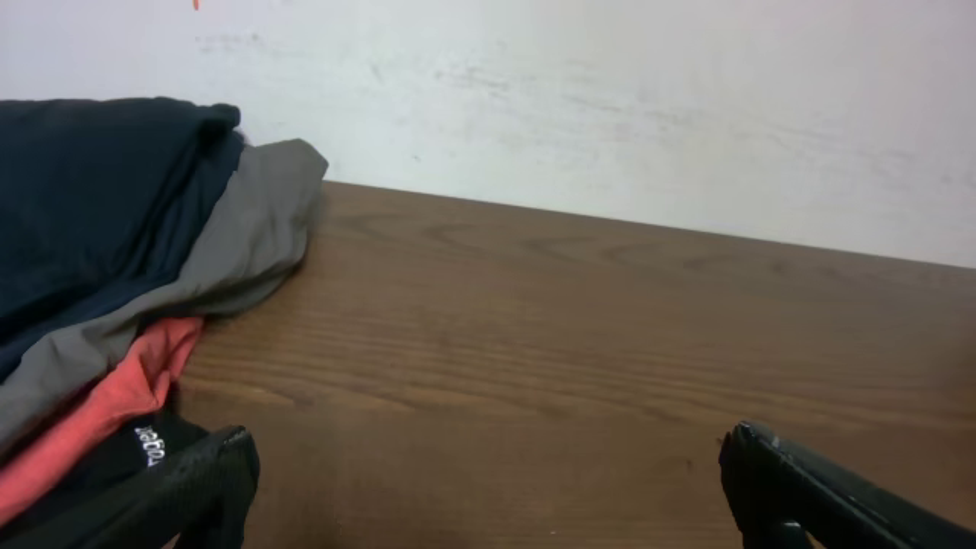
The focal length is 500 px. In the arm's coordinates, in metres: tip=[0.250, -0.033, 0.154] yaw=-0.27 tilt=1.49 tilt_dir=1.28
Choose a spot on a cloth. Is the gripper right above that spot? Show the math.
Cloth: at (116, 166)
Where the gripper would land: below the image
Error right in the image ≈ -0.262 m
Error up in the image ≈ 0.287 m
Image right, in the arm's axes = (cos(yaw), sin(yaw)) = (cos(-0.27), sin(-0.27)) = (0.964, -0.267)
Image up, in the arm's axes = (-sin(yaw), cos(yaw)) = (0.267, 0.964)
Move = error right * image right + error up * image up = -0.262 * (0.964, -0.267) + 0.287 * (0.267, 0.964) = (-0.176, 0.347) m
Goal = tip + move = (0.250, -0.033) + (-0.176, 0.347) = (0.074, 0.314) m
Length of the move = sqrt((-0.176)^2 + 0.347^2) = 0.389 m
Lined up (within 0.02 m)? 0.389 >= 0.02, so no
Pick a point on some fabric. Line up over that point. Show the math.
Fabric: at (130, 391)
Where the gripper would land: below the image
Error right in the image ≈ -0.152 m
Error up in the image ≈ 0.113 m
Image right, in the arm's axes = (cos(yaw), sin(yaw)) = (cos(-0.27), sin(-0.27)) = (0.964, -0.267)
Image up, in the arm's axes = (-sin(yaw), cos(yaw)) = (0.267, 0.964)
Move = error right * image right + error up * image up = -0.152 * (0.964, -0.267) + 0.113 * (0.267, 0.964) = (-0.116, 0.150) m
Goal = tip + move = (0.250, -0.033) + (-0.116, 0.150) = (0.134, 0.117) m
Length of the move = sqrt((-0.116)^2 + 0.150^2) = 0.190 m
Lined up already (within 0.02 m)? 0.190 >= 0.02, so no
